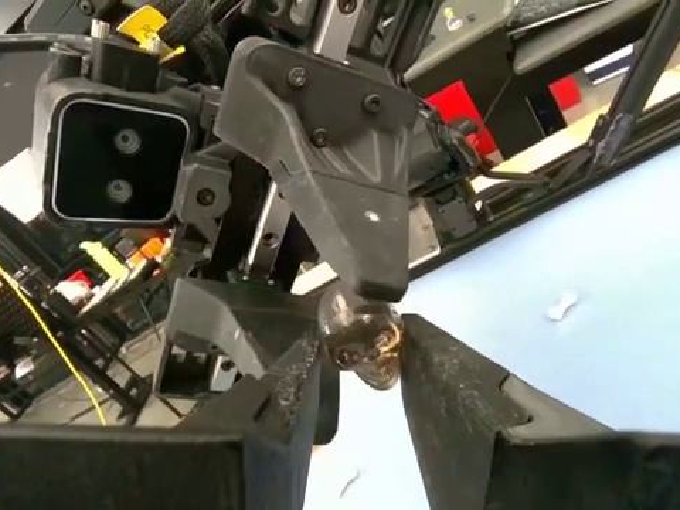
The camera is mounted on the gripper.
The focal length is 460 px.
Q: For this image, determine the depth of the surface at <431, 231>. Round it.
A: I'd say 56 cm.
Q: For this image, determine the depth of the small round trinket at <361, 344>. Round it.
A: I'd say 10 cm.
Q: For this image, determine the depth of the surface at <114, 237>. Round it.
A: I'd say 236 cm.
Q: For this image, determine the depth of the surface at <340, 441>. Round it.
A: I'd say 40 cm.
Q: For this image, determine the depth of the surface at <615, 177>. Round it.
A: I'd say 46 cm.
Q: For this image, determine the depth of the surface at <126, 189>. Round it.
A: I'd say 15 cm.
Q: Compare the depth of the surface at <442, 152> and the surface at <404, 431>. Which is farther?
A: It would be the surface at <442, 152>.
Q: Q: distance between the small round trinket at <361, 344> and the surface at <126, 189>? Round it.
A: Around 11 cm.
